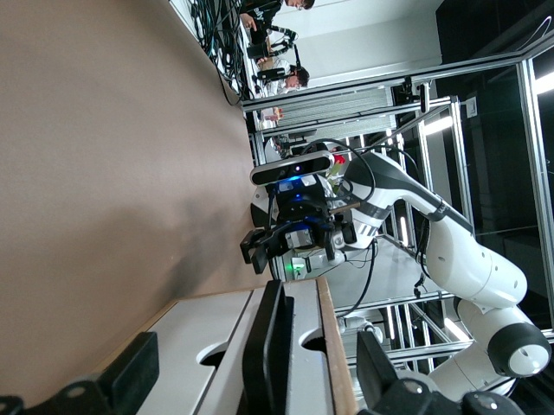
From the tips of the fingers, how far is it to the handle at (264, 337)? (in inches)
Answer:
1.5 inches
